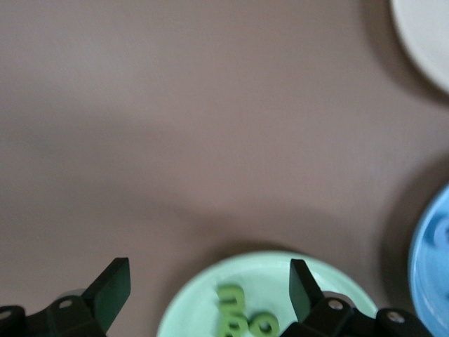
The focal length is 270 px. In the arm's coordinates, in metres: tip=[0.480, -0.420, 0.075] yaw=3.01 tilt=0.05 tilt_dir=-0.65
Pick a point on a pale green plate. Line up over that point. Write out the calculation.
Pale green plate: pixel (189, 309)
Spot straight below the gripper: (219, 234)
Gap right in the image ≈ -0.027 m
Gap up in the image ≈ -0.064 m
Image right, in the arm's axes = (cos(yaw), sin(yaw)) = (cos(3.01), sin(3.01)) = (-0.991, 0.131)
Image up, in the arm's axes = (-sin(yaw), cos(yaw)) = (-0.131, -0.991)
Move = gap right × image right + gap up × image up = -0.027 × (-0.991, 0.131) + (-0.064) × (-0.131, -0.991) = (0.035, 0.060) m
New position = tip + move = (0.480, -0.420) + (0.035, 0.060) = (0.515, -0.360) m
Length of the move = √(0.035² + 0.060²) = 0.069 m
Lined up before moving (within 0.02 m)? 0.069 ≥ 0.02, so no
